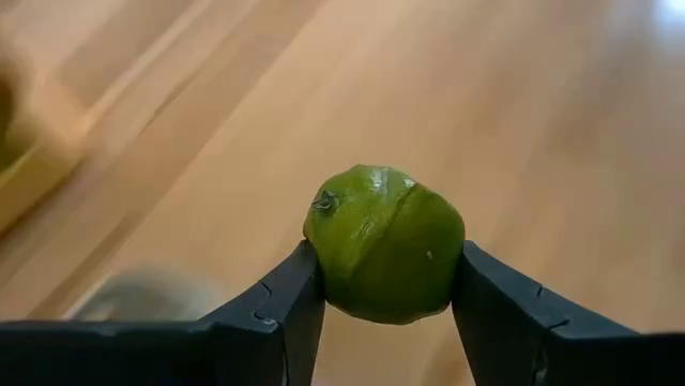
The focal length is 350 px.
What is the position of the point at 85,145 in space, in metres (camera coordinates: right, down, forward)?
(-0.205, -0.041, 0.270)

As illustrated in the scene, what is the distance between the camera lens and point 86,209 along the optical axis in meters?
0.258

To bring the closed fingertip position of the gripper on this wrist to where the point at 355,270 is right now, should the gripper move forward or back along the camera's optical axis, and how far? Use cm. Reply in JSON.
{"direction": "back", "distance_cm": 2.4}

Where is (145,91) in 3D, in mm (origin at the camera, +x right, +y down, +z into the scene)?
(-167, -88, 286)

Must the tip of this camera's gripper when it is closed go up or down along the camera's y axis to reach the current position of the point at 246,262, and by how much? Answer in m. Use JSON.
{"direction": "down", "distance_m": 0.030}

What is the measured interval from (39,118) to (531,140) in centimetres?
39.5

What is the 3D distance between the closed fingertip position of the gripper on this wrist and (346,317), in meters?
0.166

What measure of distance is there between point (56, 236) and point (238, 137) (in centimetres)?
14.9

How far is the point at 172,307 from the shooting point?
24.7 centimetres

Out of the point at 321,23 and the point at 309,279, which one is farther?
the point at 321,23

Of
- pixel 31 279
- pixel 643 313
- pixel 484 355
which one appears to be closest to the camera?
pixel 484 355

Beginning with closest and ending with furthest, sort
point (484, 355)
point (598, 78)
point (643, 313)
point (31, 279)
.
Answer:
point (484, 355)
point (31, 279)
point (643, 313)
point (598, 78)

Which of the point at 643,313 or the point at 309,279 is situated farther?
the point at 643,313

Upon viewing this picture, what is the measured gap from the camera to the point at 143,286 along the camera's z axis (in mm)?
248

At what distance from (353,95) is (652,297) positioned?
30.6 cm

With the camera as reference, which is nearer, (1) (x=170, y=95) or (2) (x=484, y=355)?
(2) (x=484, y=355)

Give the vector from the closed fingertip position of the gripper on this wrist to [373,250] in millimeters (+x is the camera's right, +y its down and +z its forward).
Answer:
(-3, -6, -24)

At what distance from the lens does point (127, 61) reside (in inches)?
11.47

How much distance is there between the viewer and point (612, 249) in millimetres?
296

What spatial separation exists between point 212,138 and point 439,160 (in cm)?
19.1

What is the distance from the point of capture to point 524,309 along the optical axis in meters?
0.064

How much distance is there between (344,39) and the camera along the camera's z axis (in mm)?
320

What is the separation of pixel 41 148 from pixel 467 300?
0.282 m

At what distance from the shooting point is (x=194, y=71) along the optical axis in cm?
29.5

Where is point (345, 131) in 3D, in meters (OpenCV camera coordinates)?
(0.000, -0.056, 0.297)

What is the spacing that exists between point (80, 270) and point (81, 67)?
16.8 cm

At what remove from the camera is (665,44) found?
0.360m
